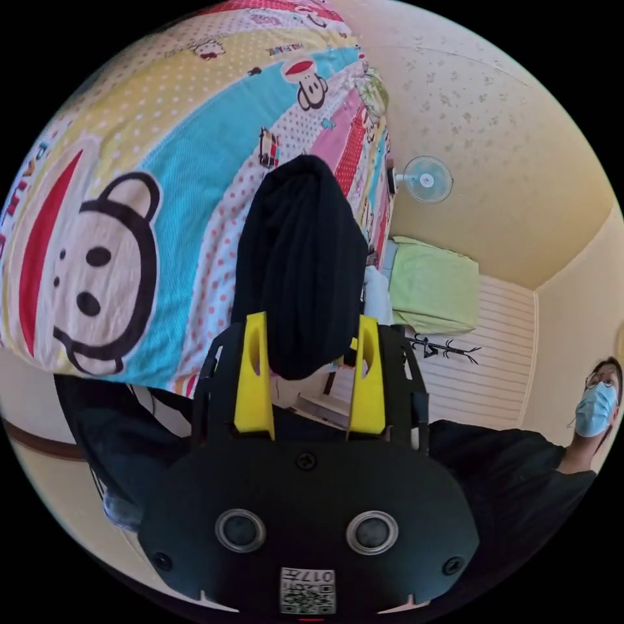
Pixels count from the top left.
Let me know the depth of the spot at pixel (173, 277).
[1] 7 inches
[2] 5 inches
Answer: [2] 5 inches
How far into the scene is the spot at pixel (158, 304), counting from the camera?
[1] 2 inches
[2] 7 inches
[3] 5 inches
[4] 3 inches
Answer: [3] 5 inches
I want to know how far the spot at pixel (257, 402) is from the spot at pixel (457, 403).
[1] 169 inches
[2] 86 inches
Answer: [2] 86 inches
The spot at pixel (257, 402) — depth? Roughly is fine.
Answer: 3 inches.
